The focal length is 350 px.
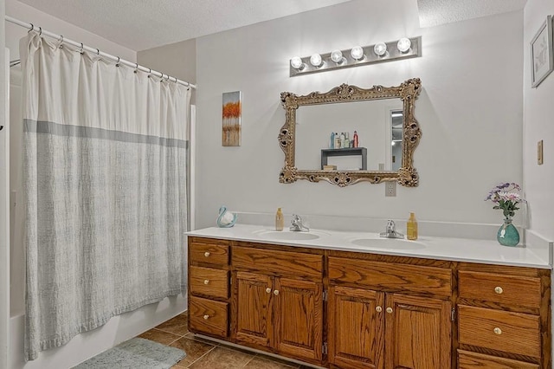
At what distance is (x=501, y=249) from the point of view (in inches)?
77.9

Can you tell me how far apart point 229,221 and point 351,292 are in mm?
1191

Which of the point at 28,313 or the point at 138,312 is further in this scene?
the point at 138,312

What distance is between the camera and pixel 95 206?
94.5 inches

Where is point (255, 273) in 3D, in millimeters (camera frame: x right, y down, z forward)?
(-143, 599, 2361)

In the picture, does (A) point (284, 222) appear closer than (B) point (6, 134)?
No

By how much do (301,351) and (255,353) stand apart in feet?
1.38

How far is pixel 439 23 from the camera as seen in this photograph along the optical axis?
234cm

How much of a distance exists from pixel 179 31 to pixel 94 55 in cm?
96

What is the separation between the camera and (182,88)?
10.3 ft

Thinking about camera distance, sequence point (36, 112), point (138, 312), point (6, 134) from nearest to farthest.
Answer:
point (6, 134) < point (36, 112) < point (138, 312)

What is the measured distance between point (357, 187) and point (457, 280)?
0.98 m

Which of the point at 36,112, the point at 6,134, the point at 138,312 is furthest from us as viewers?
the point at 138,312

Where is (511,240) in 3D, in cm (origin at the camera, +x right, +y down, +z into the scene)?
(137, 33, 204)

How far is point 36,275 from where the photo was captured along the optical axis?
2.05m

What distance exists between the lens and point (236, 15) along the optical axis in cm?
286

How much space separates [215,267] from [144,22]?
2.16m

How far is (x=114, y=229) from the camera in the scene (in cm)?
256

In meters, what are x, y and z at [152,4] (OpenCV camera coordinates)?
(-0.95, -1.38, 2.68)

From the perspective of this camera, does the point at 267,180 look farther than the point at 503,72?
Yes

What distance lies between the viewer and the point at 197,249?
102 inches

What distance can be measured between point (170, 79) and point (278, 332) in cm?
220

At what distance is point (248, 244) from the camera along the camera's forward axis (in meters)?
2.39
